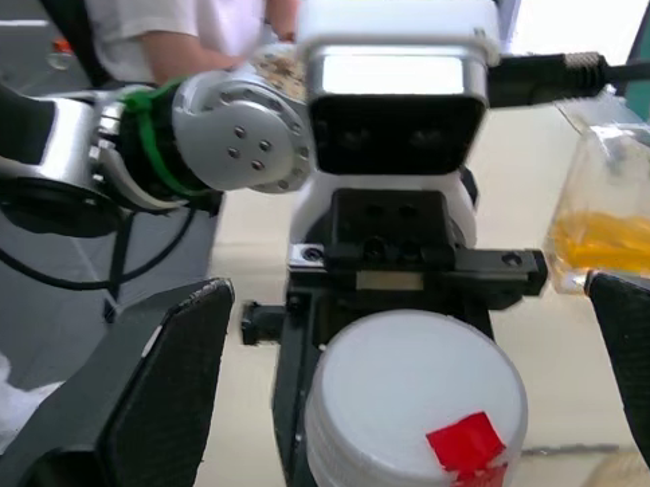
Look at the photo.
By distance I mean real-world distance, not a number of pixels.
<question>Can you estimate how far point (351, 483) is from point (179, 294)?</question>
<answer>Estimated: 4.0 cm.</answer>
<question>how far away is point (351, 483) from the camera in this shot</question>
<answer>7.8 cm or so.</answer>
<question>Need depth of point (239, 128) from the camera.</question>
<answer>Close to 23.7 cm.</answer>
